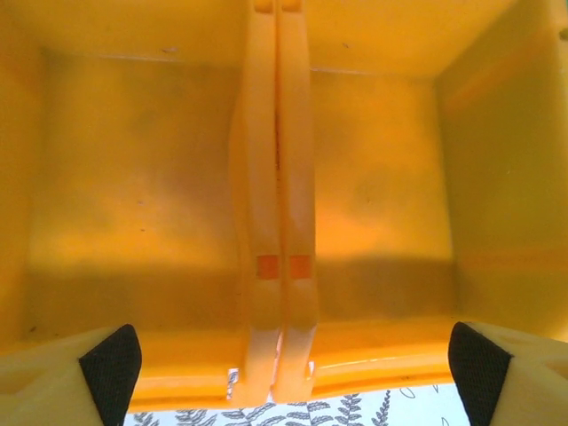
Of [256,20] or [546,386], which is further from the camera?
[256,20]

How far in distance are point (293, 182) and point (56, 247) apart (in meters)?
0.129

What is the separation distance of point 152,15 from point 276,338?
155 mm

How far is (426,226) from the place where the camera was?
198 mm

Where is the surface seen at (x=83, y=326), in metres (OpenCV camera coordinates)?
(-0.096, 0.053, 0.162)

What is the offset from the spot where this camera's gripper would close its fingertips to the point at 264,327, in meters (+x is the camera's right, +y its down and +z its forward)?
(-0.008, -0.001, 0.009)

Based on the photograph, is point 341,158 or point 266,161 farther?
point 341,158

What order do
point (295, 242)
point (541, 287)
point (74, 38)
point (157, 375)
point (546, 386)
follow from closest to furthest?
point (546, 386), point (295, 242), point (157, 375), point (541, 287), point (74, 38)

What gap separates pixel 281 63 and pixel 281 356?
9.7 cm

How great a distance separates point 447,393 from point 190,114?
20.5 cm

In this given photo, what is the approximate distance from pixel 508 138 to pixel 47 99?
0.229 m

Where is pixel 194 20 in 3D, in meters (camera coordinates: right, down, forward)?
(-0.044, -0.093, 0.165)

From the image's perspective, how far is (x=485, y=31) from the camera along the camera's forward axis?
0.568ft

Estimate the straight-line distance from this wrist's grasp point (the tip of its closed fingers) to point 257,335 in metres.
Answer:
0.015

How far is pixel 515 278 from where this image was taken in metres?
0.159

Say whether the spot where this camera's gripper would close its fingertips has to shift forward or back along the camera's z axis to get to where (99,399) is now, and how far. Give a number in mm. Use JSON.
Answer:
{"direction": "back", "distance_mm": 17}

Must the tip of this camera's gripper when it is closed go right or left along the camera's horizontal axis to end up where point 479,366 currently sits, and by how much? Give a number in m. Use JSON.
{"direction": "right", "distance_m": 0.043}

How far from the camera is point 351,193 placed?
194mm

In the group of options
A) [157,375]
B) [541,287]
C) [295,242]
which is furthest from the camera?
[541,287]

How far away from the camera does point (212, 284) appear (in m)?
0.175

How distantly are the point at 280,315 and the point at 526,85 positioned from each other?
148mm

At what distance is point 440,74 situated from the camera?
0.680 feet

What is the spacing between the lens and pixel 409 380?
5.83 inches

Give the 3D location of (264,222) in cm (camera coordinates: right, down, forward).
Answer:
(-0.7, 0.3, 10.5)

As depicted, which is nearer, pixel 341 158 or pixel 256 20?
pixel 256 20

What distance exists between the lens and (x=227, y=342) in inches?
6.35

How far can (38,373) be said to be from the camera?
7.0cm
